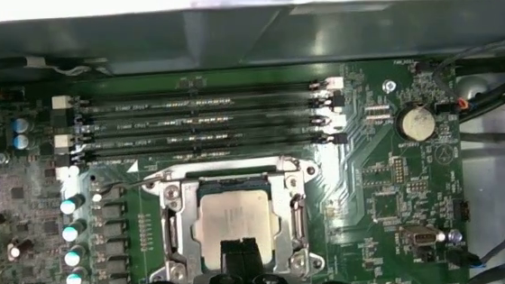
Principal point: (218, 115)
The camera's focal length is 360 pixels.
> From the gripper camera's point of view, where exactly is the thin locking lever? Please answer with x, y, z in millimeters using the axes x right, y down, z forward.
(-3, 31, 206)
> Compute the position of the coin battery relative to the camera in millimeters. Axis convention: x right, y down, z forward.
(117, 3, 211)
